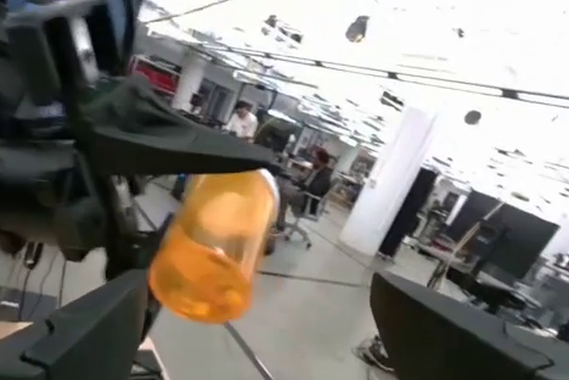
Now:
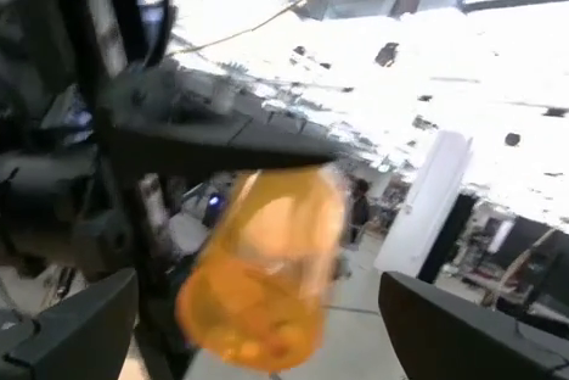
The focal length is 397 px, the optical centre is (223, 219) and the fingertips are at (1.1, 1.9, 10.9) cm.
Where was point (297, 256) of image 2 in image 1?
[239, 238]
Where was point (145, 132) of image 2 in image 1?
[118, 138]
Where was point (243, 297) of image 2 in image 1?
[197, 270]
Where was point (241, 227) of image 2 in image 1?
[196, 216]
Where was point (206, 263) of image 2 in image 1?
[169, 244]
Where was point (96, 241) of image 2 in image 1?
[76, 224]
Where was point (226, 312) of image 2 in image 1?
[183, 280]
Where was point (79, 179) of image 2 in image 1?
[60, 171]
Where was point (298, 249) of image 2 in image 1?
[241, 232]
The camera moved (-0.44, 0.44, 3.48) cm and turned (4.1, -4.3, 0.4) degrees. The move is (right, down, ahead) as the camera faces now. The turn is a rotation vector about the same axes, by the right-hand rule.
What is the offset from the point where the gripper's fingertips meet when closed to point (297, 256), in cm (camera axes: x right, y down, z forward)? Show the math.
Match in image 1: (239, 238)
Lens distortion: small
Without the rotation = (239, 238) rotated by (-4.1, 4.3, -0.4) degrees = (269, 267)
Parallax in x = 269 - 297 = -28 px
Pixels from centre = 269 - 223 = 46 px
Depth = (focal length * move right - pixels from centre * move ahead) / parallax = (397 * (-0.44) - 46 * 3.48) / (-28) = (-174.68 - 160.08) / (-28) = -334.76 / (-28) = 12.0 cm
Right of the camera = (x - centre x) * depth / focal length = (297 - 223) * 12.0 / 397 = 2.2 cm
Down from the camera = (y - centre y) * depth / focal length = (256 - 219) * 12.0 / 397 = 1.1 cm
From the fingertips = (right, down, depth) - fingertips = (2.2, 1.1, 12.0) - (1.1, 1.9, 10.9) = (1.1, -0.8, 1.1) cm
Is that point where the fingertips would close? maybe
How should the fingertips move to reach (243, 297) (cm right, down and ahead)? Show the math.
Match in image 1: (197, 270)
Lens distortion: small
Without the rotation = (197, 270) rotated by (-4.1, 4.3, -0.4) degrees = (227, 299)
Parallax in x = 227 - 243 = -16 px
Pixels from centre = 227 - 223 = 4 px
Depth = (focal length * move right - pixels from centre * move ahead) / parallax = (397 * (-0.44) - 4 * 3.48) / (-16) = (-174.68 - 13.92) / (-16) = -188.6 / (-16) = 11.8 cm
Right of the camera = (x - centre x) * depth / focal length = (243 - 223) * 11.8 / 397 = 0.6 cm
Down from the camera = (y - centre y) * depth / focal length = (297 - 219) * 11.8 / 397 = 2.3 cm
From the fingertips = (right, down, depth) - fingertips = (0.6, 2.3, 11.8) - (1.1, 1.9, 10.9) = (-0.5, 0.4, 0.9) cm
Is that point where the fingertips would close? maybe
